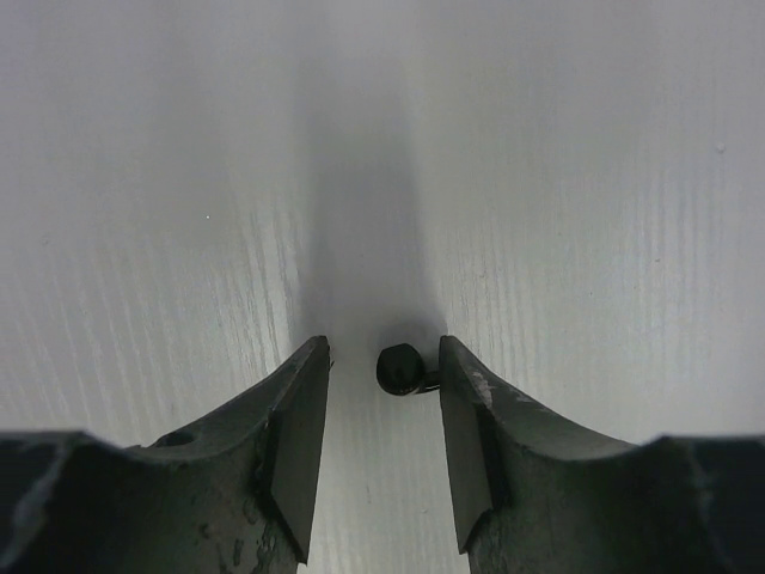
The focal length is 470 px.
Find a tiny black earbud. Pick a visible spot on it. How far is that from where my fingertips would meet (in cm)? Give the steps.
Where the fingertips would meet: pixel (382, 346), depth ≈ 14.9 cm
Tiny black earbud: pixel (399, 368), depth ≈ 14.3 cm
Ahead = object depth − fingertip depth = 14.3 − 14.9 = -0.6 cm
Right of the fingertips ≈ 0.5 cm
Down from the fingertips ≈ 0.6 cm
Straight-line distance = √(ahead² + right² + down²) = √((-0.6)² + 0.5² + 0.6²) = 1.0 cm
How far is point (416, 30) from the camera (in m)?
0.125
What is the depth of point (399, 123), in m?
0.131
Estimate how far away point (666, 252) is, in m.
0.143
